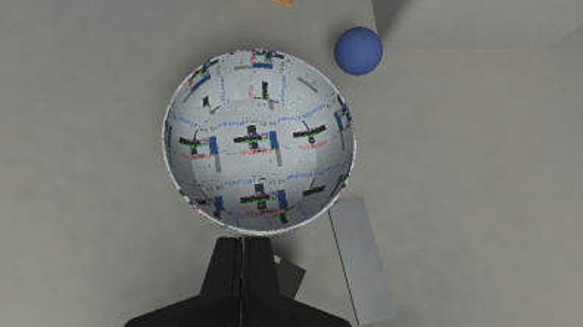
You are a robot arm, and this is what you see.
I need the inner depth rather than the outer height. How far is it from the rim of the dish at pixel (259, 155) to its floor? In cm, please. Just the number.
5.2
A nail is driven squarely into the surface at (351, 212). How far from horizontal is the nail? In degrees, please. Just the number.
90
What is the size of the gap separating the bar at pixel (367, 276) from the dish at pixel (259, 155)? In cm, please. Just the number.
1.4
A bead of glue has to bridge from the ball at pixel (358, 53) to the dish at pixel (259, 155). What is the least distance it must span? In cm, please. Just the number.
4.1
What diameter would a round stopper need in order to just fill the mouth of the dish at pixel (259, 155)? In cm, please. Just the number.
14.0
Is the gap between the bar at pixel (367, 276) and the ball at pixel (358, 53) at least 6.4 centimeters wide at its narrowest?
yep
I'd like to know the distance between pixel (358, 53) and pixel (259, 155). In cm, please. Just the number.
12.1
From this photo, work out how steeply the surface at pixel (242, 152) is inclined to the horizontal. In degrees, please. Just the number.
0
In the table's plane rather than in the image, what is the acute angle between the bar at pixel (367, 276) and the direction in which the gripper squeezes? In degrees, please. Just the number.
78
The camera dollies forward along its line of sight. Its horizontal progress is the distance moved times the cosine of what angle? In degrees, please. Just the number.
71
